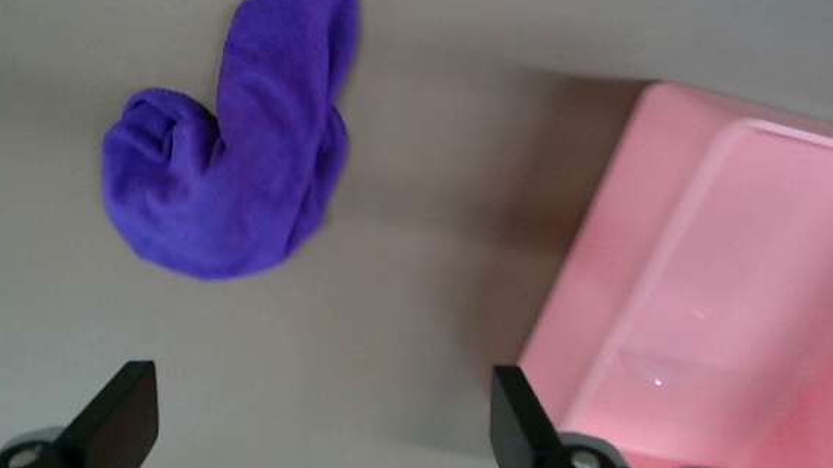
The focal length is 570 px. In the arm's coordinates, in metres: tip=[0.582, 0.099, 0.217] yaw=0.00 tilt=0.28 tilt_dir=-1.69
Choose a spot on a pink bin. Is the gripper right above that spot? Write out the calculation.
Pink bin: pixel (681, 344)
Where the gripper would land: (357, 128)
Error right in the image ~ 0.246 m
Error up in the image ~ -0.176 m
Image right, in the arm's axes = (cos(yaw), sin(yaw)) = (cos(0.00), sin(0.00)) = (1.000, 0.000)
Image up, in the arm's axes = (-sin(yaw), cos(yaw)) = (0.000, 1.000)
Move = error right * image right + error up * image up = 0.246 * (1.000, 0.000) + (-0.176) * (0.000, 1.000) = (0.246, -0.176) m
New position = tip + move = (0.582, 0.099) + (0.246, -0.176) = (0.828, -0.077) m
Length of the move = sqrt(0.246**2 + (-0.176)**2) = 0.302 m
Lined up (within 0.02 m)? 0.302 >= 0.02, so no
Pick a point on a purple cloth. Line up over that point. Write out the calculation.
Purple cloth: pixel (211, 197)
Where the gripper would land: (357, 128)
Error right in the image ~ -0.087 m
Error up in the image ~ -0.029 m
Image right, in the arm's axes = (cos(yaw), sin(yaw)) = (cos(0.00), sin(0.00)) = (1.000, 0.000)
Image up, in the arm's axes = (-sin(yaw), cos(yaw)) = (0.000, 1.000)
Move = error right * image right + error up * image up = -0.087 * (1.000, 0.000) + (-0.029) * (0.000, 1.000) = (-0.087, -0.029) m
New position = tip + move = (0.582, 0.099) + (-0.087, -0.029) = (0.495, 0.070) m
Length of the move = sqrt((-0.087)**2 + (-0.029)**2) = 0.092 m
Lined up already (within 0.02 m)? 0.092 >= 0.02, so no
